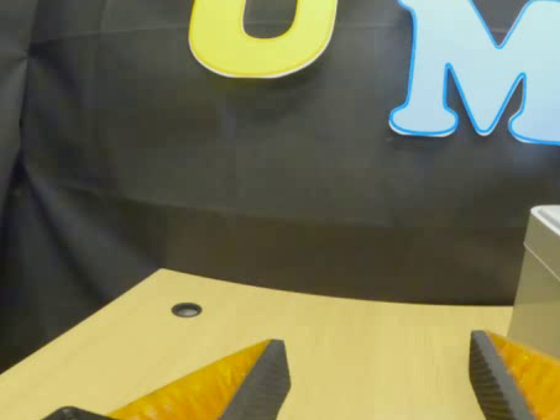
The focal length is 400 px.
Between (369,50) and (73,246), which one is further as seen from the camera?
(73,246)

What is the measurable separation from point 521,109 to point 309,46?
0.400 meters

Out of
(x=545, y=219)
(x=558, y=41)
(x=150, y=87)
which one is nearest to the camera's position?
(x=545, y=219)

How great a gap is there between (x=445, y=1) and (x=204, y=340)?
0.771 meters

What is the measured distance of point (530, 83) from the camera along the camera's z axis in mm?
549

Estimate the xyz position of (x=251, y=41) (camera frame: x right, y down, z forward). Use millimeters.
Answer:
(-65, -342, 659)

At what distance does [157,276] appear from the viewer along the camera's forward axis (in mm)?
831

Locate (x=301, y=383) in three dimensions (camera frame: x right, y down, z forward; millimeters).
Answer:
(16, 273, 501)

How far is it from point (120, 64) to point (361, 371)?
0.765 meters

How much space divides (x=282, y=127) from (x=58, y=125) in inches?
20.61

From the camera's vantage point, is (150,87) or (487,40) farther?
(150,87)

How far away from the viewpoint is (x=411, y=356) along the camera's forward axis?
0.548m

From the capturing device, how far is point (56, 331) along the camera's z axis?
968mm

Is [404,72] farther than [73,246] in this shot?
No

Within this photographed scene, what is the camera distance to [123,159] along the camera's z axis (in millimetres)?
774

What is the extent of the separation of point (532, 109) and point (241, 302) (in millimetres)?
666

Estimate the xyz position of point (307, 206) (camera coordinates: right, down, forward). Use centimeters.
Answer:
(4.9, -0.6, 72.4)

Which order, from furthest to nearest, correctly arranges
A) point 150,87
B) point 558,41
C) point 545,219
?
1. point 150,87
2. point 558,41
3. point 545,219

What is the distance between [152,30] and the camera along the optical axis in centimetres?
69.1

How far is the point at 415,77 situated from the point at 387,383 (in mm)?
558

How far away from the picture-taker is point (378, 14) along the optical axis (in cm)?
60.1

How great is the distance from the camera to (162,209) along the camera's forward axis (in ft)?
2.594

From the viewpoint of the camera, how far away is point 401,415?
1.373 ft
